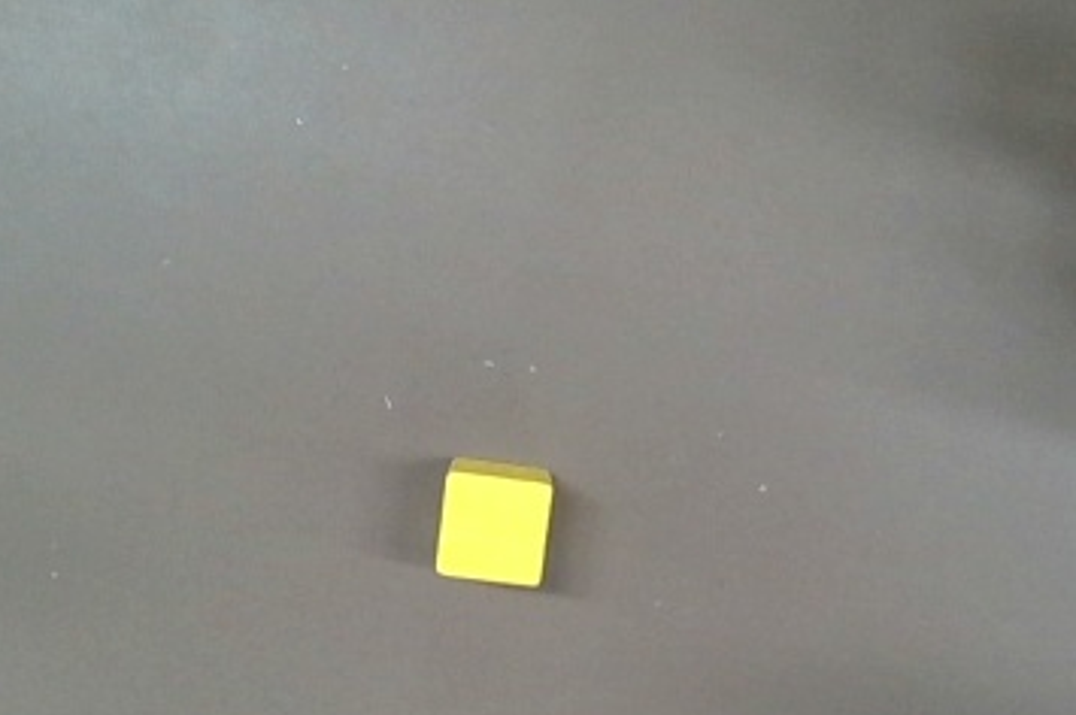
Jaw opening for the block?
~4.8 cm
